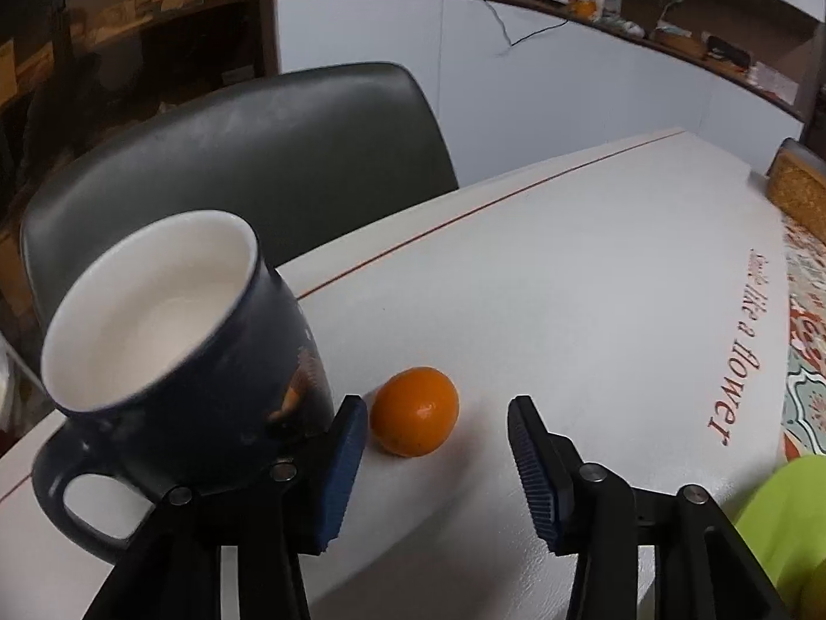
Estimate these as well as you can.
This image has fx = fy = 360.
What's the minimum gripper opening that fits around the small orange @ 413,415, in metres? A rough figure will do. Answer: 0.03 m
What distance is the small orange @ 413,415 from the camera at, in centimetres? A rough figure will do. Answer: 12 cm
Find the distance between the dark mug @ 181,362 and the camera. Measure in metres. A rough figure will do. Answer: 0.06 m
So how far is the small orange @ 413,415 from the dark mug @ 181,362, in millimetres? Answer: 78 mm
